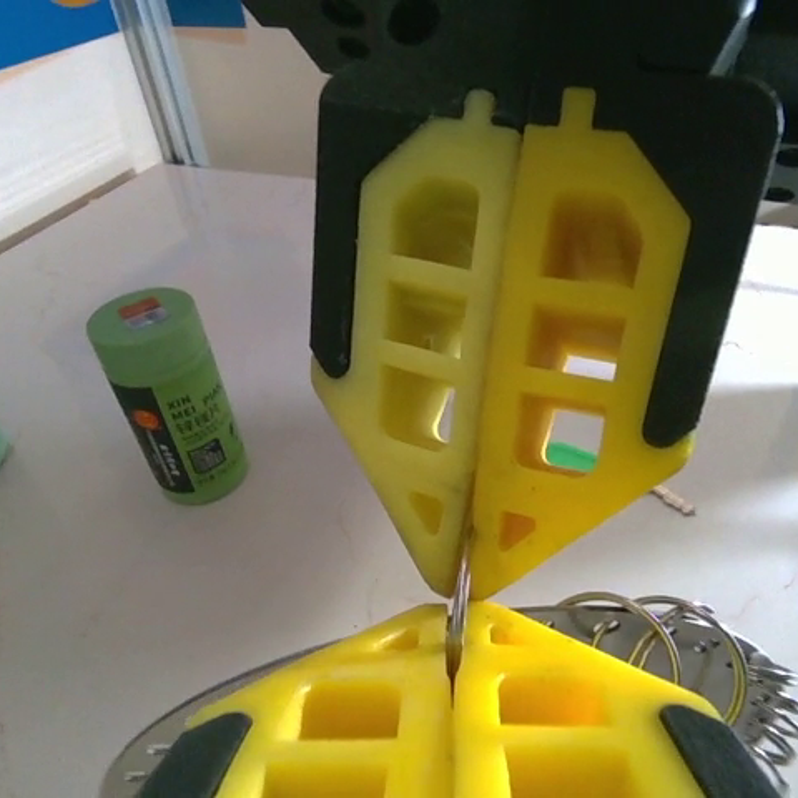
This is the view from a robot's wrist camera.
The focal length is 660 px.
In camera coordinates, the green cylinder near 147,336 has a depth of 29.1 centimeters.
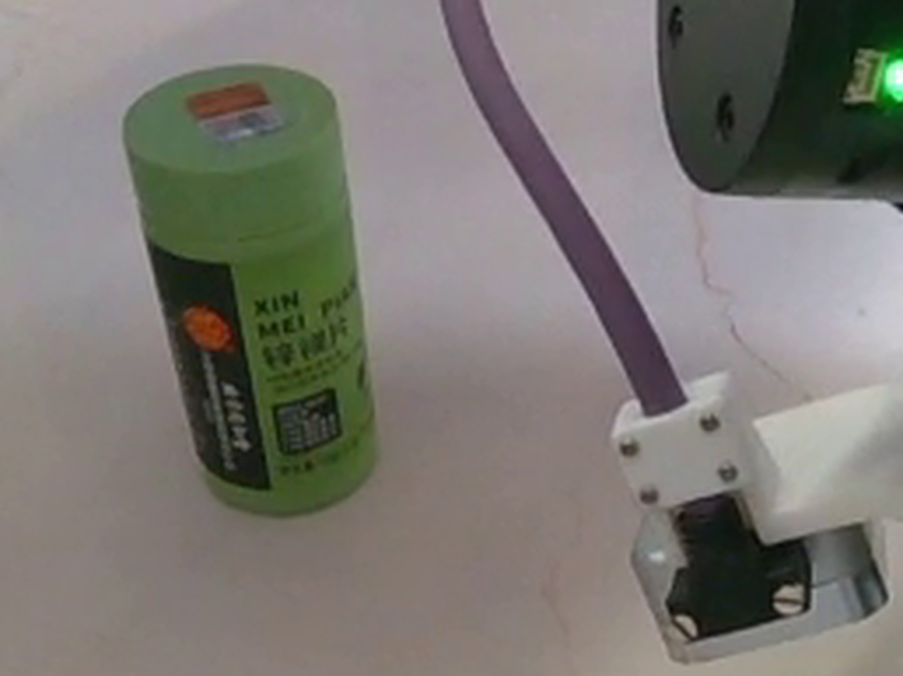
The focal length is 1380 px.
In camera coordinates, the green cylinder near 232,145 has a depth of 30.7 centimeters.
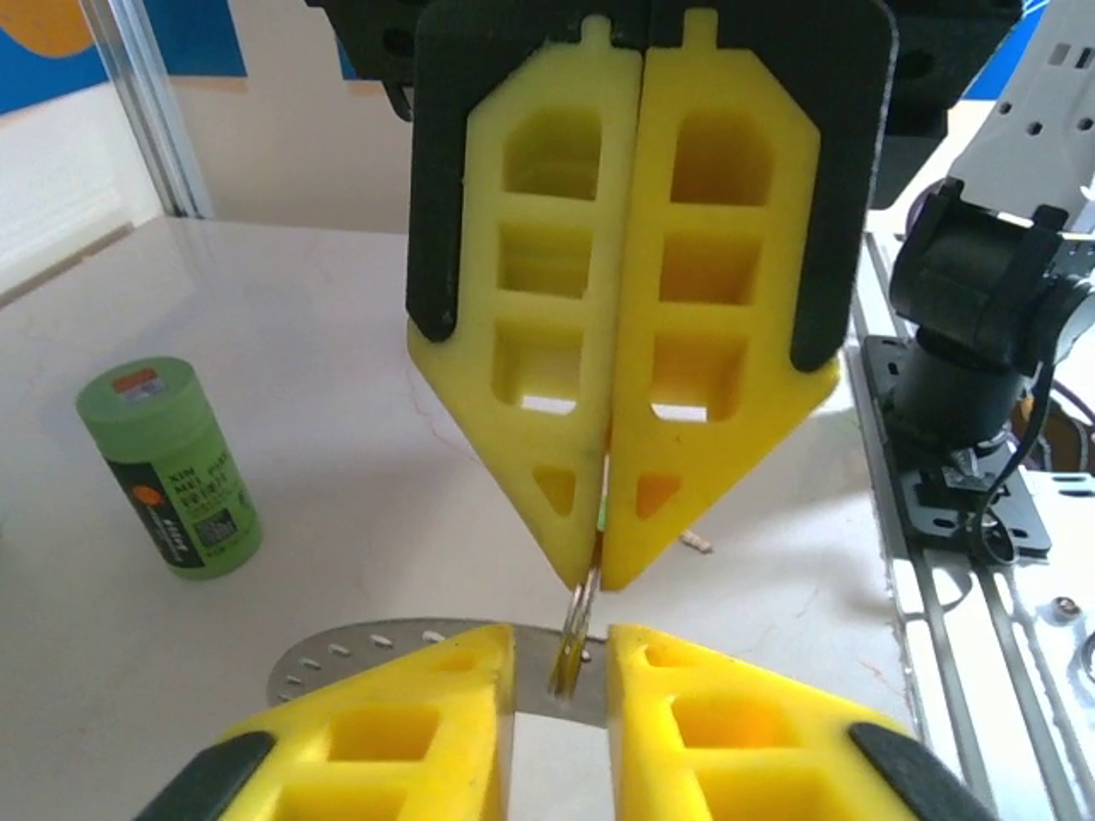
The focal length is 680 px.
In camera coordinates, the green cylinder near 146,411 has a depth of 28.8 centimeters.
